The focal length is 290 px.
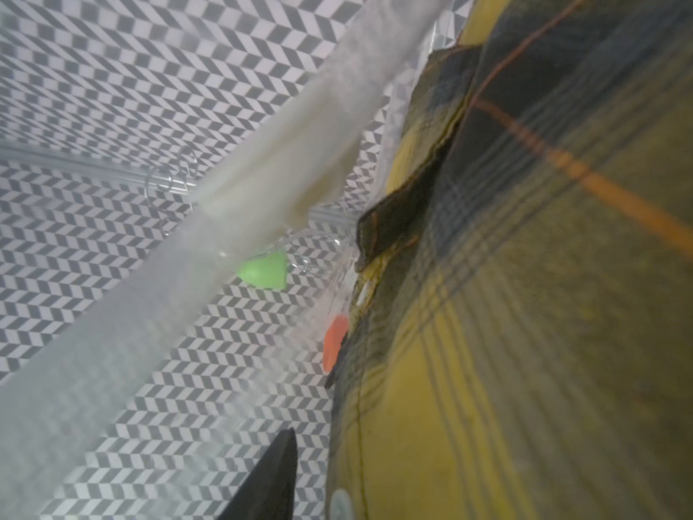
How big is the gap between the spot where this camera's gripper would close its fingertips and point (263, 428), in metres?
0.68

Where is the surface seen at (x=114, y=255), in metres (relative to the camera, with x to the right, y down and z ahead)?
(-0.529, -0.009, 0.619)

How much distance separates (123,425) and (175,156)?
54.9 cm

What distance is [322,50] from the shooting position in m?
0.41

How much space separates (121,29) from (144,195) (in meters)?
0.37

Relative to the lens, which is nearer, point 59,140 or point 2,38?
point 2,38

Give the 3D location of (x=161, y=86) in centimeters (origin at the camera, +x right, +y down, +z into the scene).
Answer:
(-30.7, -26.8, 45.8)

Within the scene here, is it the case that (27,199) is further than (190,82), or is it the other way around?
(27,199)

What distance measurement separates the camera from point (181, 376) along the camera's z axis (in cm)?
62.0

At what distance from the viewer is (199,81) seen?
0.45 metres

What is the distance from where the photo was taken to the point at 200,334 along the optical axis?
2.140 ft

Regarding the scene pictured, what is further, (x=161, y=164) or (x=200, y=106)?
(x=161, y=164)

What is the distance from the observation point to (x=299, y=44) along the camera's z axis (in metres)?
0.40

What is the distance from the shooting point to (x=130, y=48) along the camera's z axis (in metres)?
0.40

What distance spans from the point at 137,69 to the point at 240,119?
16.6cm

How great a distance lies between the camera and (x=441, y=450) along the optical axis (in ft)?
0.21

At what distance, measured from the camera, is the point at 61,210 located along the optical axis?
1.942 ft

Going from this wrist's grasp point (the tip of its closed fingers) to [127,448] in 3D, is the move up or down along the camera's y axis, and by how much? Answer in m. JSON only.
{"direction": "down", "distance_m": 0.304}

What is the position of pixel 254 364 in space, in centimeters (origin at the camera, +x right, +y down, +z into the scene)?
(-22.6, 23.7, 69.0)

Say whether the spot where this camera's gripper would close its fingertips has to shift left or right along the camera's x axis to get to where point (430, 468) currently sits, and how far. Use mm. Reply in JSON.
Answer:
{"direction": "right", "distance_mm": 21}

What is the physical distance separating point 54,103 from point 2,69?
2.85 inches

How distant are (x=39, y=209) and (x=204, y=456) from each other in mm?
615

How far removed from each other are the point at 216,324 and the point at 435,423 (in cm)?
69.8

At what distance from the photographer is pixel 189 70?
0.44 meters

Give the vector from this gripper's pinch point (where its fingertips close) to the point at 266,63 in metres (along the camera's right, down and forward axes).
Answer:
(-0.118, -0.325, 0.332)
